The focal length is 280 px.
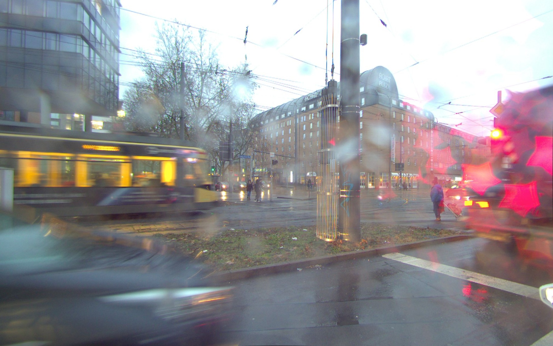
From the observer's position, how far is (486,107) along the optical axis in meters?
6.32

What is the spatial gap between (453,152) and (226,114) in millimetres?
33098

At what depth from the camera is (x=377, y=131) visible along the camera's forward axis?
66.7m

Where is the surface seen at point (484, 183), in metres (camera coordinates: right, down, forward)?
(4.45, 0.17, 6.13)

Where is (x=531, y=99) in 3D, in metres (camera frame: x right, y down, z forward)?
(5.02, -1.43, 5.62)

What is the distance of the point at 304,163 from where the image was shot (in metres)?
6.32

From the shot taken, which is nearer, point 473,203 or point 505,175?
point 473,203

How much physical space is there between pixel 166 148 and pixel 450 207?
10398 millimetres

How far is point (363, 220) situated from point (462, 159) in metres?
4.80

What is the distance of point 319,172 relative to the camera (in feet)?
21.1

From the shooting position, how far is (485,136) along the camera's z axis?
6.40m

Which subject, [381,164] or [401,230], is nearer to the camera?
[401,230]

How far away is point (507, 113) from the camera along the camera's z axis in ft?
19.9

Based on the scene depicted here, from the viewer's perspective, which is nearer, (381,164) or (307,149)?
(307,149)

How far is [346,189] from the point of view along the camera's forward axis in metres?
6.29

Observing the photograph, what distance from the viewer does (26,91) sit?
96.8 feet

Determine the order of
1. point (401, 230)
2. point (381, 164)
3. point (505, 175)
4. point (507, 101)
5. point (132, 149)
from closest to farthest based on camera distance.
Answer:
point (507, 101) < point (505, 175) < point (401, 230) < point (132, 149) < point (381, 164)

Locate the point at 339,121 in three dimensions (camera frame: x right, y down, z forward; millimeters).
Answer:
(1343, -1138, 6243)

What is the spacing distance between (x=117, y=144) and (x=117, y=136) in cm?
37

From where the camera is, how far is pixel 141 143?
11.5 m

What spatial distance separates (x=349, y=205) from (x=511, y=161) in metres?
3.73

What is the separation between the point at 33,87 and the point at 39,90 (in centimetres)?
56

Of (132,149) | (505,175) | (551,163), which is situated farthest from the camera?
(132,149)
